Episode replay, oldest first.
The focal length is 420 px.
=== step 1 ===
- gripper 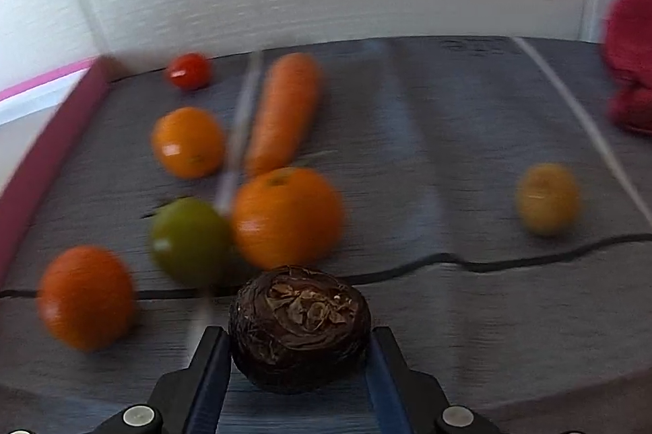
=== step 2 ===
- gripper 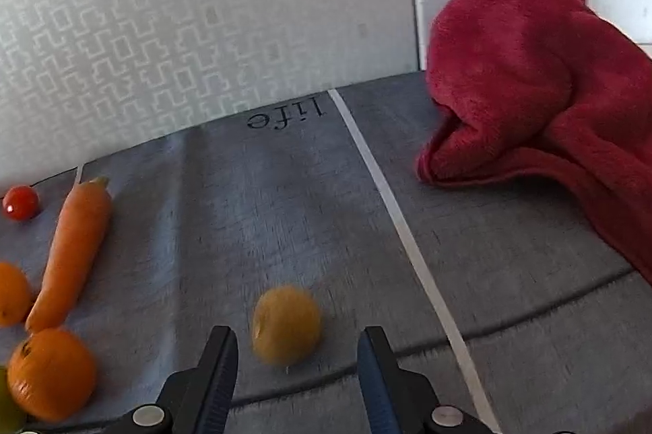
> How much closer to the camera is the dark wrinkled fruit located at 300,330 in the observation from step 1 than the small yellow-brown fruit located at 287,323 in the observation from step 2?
25 millimetres.
